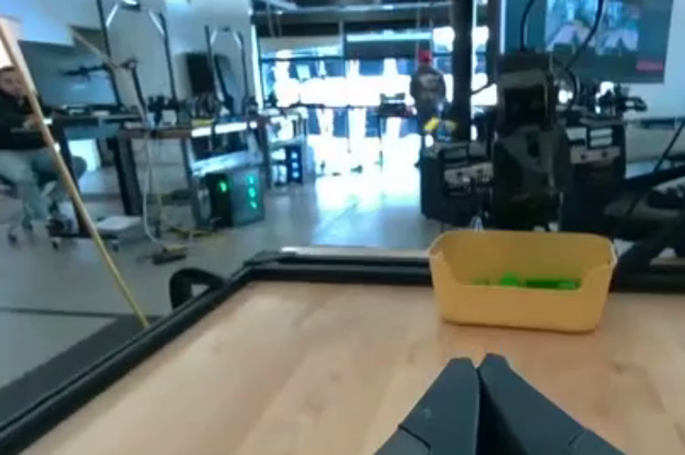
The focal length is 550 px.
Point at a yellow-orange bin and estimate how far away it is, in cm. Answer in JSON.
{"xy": [473, 255], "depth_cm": 70.4}
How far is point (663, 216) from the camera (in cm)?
84.9
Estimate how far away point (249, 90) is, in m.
4.848
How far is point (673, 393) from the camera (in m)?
0.480
